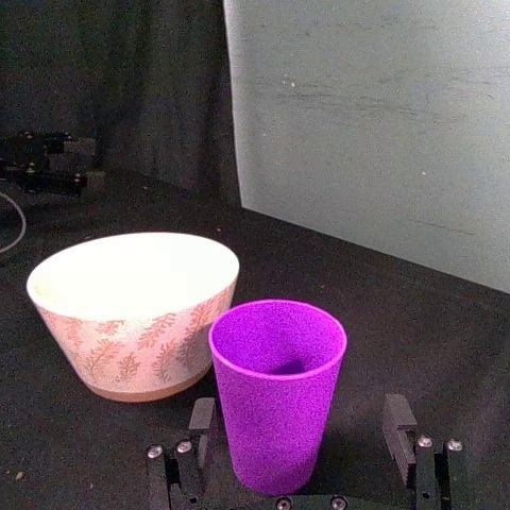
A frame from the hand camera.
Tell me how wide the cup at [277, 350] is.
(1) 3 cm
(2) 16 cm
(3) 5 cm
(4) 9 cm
3

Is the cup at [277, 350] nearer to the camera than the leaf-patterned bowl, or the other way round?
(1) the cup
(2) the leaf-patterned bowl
1

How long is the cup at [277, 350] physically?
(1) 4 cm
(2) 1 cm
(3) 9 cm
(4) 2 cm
3

